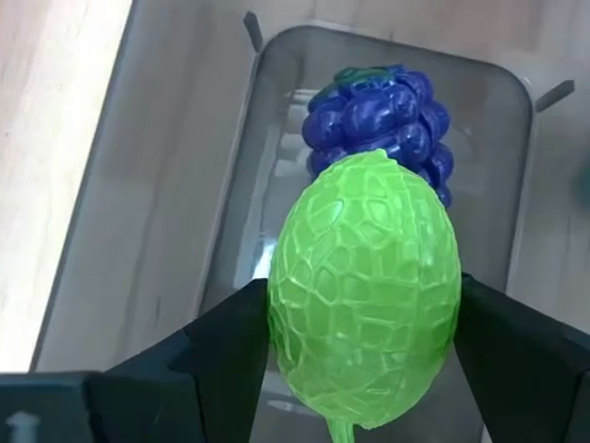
what depth is the light green netted melon at <363, 289> at
In centimetres, please. Answer in a sentence. -> Measured from the camera, the light green netted melon at <363, 289> is 8.0 centimetres away.
Tell me how far into the scene the surface at <39, 399> sits, measured from the camera. In centimetres, please. Answer in a sentence. -> The camera is separated from the surface at <39, 399> by 3.7 centimetres.
the surface at <465, 299> vs the surface at <529, 37>, which is further away
Answer in a sentence. -> Of the surface at <465, 299> and the surface at <529, 37>, the more distant from the viewpoint is the surface at <529, 37>.
